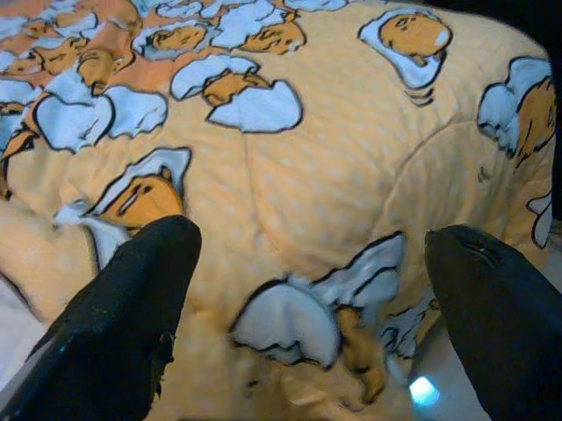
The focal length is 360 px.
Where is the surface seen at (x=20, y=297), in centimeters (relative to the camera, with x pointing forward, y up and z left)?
(27.1, -6.6, 20.1)

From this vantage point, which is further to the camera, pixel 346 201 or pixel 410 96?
pixel 410 96

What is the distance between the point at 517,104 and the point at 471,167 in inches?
5.68

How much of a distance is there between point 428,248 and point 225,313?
0.721ft

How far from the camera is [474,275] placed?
0.256 ft

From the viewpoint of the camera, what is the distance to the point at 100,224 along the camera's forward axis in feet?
0.94

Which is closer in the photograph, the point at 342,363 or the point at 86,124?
the point at 342,363

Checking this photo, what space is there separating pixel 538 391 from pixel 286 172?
33.3cm

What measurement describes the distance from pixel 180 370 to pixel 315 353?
0.12 meters

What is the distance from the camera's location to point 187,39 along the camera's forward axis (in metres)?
0.66

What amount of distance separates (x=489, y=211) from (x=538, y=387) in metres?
0.57

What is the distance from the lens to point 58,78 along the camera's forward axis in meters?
0.54

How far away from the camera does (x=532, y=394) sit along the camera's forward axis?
2.39 inches

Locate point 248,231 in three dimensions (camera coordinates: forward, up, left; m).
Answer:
(0.332, -0.019, 0.032)

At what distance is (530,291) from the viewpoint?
6.7 centimetres

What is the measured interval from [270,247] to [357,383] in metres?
0.16

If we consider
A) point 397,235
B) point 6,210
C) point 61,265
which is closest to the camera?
point 61,265

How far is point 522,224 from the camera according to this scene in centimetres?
70.2

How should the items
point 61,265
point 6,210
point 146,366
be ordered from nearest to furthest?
point 146,366 < point 61,265 < point 6,210

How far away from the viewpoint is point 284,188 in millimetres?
371

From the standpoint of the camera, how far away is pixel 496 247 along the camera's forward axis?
80 mm

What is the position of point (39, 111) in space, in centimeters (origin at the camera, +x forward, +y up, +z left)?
(47.4, 13.3, 32.5)

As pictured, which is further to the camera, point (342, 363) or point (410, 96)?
point (410, 96)
